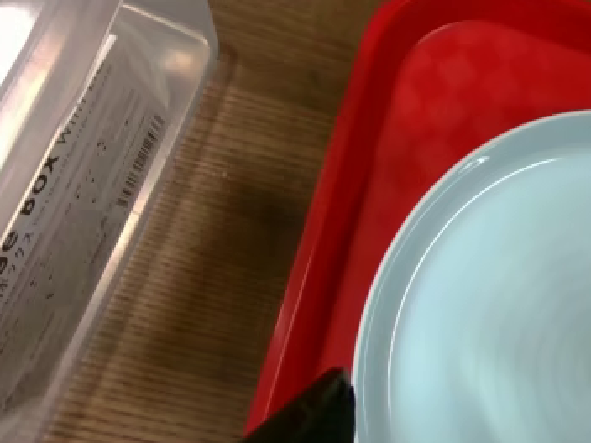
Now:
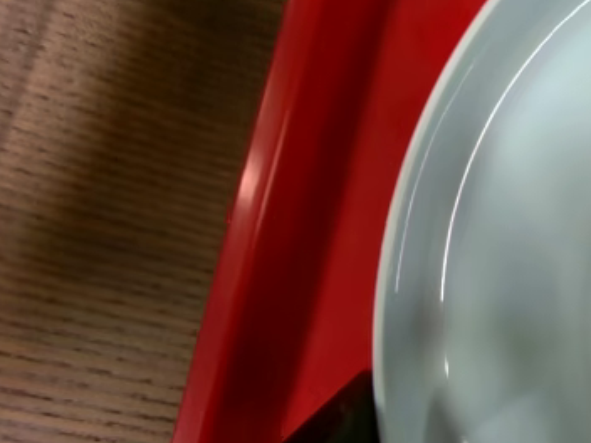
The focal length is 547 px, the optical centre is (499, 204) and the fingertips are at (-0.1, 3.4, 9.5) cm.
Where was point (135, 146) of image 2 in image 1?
[215, 289]
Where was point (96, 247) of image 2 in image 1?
[188, 349]
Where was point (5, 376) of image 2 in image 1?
[130, 429]
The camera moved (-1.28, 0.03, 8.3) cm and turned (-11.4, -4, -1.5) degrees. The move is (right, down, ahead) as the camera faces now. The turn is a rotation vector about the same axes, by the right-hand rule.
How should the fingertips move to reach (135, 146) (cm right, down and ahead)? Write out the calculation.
In image 1: (215, 289)
Lens distortion: small
With the camera's turn undone = (215, 289) rotated by (11.4, 4, 1.5) degrees = (264, 172)
Parallax in x = 264 - 135 = 129 px
Pixels from centre = 264 - 499 = -235 px
Depth = (focal length * move right - pixels from centre * move ahead) / parallax = (547 * (-1.28) - (-235) * 8.3) / 129 = (-700.16 - (-1950.5)) / 129 = 1250.34 / 129 = 9.7 cm
Right of the camera = (x - centre x) * depth / focal length = (135 - 499) * 9.7 / 547 = -6.5 cm
Down from the camera = (y - centre y) * depth / focal length = (146 - 204) * 9.7 / 547 = -1.0 cm
Offset = (right, down, depth) - fingertips = (-6.5, -1.0, 9.7) - (-0.1, 3.4, 9.5) = (-6.4, -4.4, 0.2) cm
Is that point where the fingertips would close? no
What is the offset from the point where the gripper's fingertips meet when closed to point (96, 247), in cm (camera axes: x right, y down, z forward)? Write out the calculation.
In image 1: (188, 349)
Lens distortion: small
With the camera's turn undone = (188, 349) rotated by (11.4, 4, 1.5) degrees = (243, 227)
Parallax in x = 243 - 96 = 147 px
Pixels from centre = 243 - 499 = -256 px
Depth = (focal length * move right - pixels from centre * move ahead) / parallax = (547 * (-1.28) - (-256) * 8.3) / 147 = (-700.16 - (-2124.8)) / 147 = 1424.64 / 147 = 9.7 cm
Right of the camera = (x - centre x) * depth / focal length = (96 - 499) * 9.7 / 547 = -7.1 cm
Down from the camera = (y - centre y) * depth / focal length = (247 - 204) * 9.7 / 547 = 0.8 cm
Offset = (right, down, depth) - fingertips = (-7.1, 0.8, 9.7) - (-0.1, 3.4, 9.5) = (-7.0, -2.6, 0.2) cm
Is that point where the fingertips would close? no
